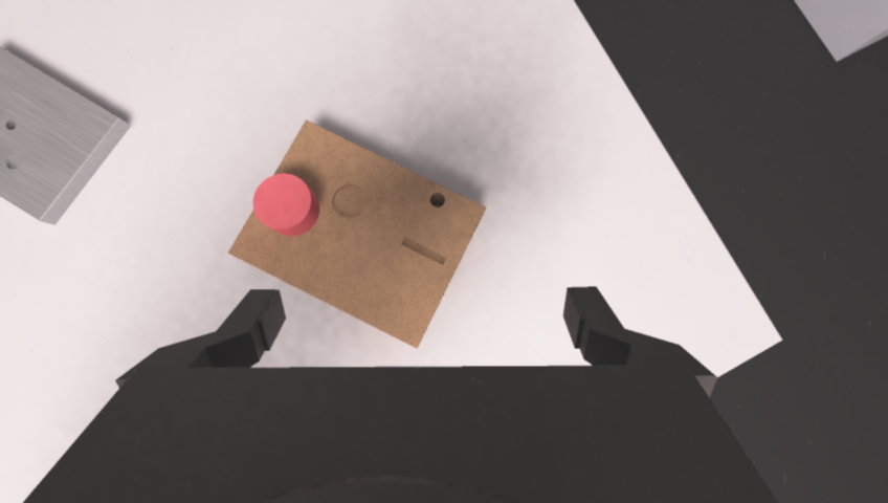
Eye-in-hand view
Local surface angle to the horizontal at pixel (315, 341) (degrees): 0°
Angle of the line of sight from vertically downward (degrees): 9°
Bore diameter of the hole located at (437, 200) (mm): 11 millimeters
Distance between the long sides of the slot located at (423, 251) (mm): 6 millimeters
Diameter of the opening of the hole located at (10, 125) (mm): 8 millimeters
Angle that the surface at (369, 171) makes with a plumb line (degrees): 90°
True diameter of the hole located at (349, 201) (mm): 26 millimeters
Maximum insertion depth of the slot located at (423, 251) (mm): 3 millimeters
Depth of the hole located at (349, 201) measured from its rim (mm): 3 millimeters
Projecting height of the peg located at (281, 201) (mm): 25 millimeters
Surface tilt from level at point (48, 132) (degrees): 0°
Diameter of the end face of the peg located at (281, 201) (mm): 40 millimeters
